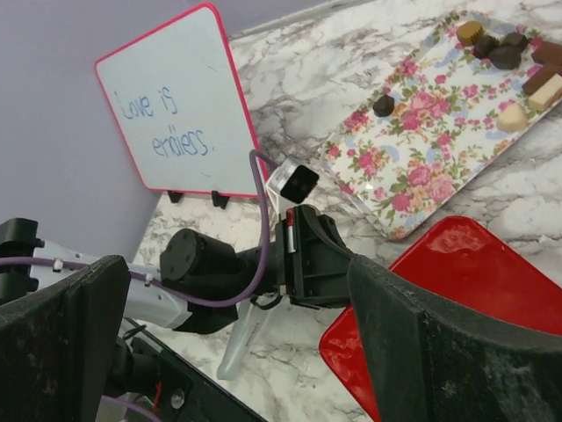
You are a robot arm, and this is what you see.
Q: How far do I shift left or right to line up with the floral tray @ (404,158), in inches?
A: 8.5 in right
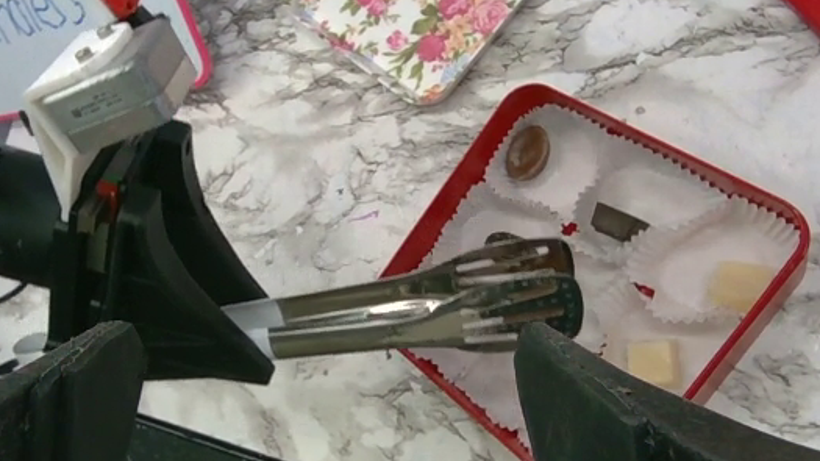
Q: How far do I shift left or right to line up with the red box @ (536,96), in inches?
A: 4.8 in right
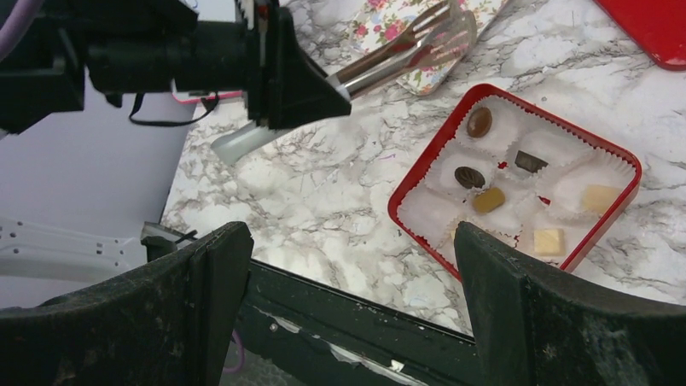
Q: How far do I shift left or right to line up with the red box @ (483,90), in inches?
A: 5.5 in right
